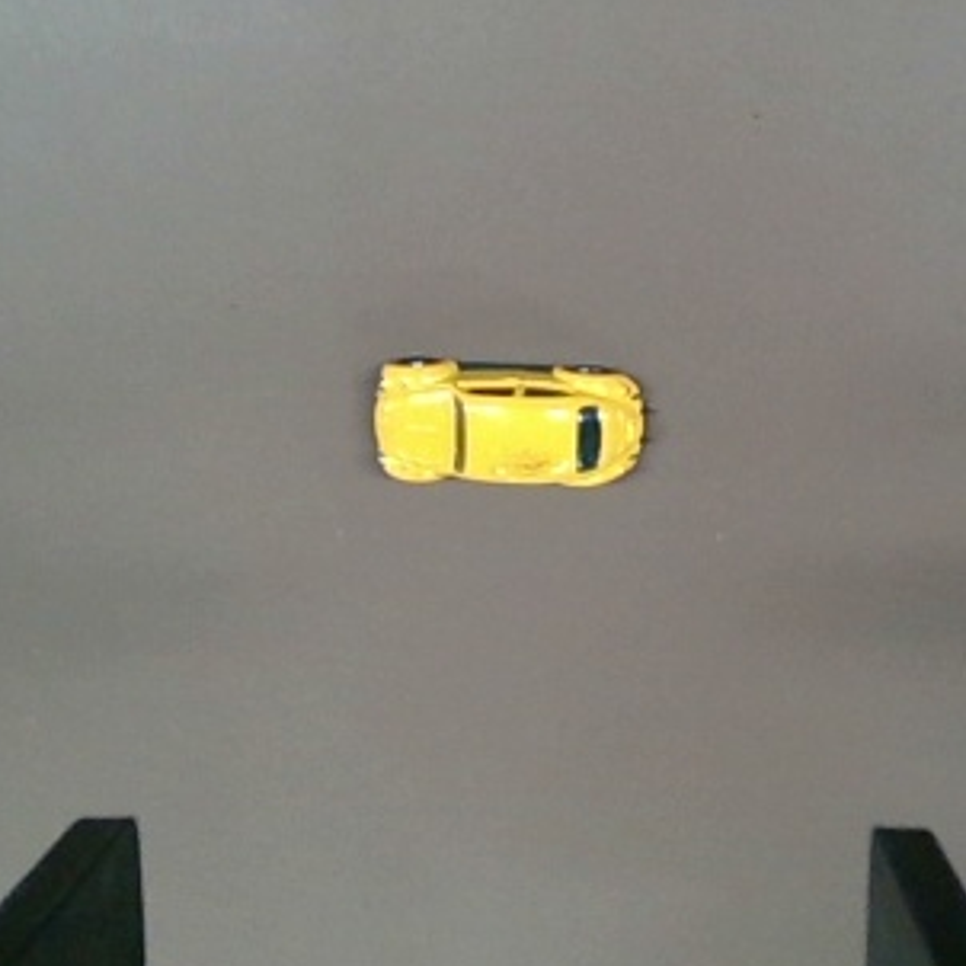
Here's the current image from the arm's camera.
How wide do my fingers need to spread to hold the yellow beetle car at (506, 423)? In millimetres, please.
Roughly 44 millimetres.
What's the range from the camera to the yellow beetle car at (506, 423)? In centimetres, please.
It's roughly 46.7 centimetres from the lens.
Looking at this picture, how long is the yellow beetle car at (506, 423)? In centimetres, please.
10.5 centimetres or so.
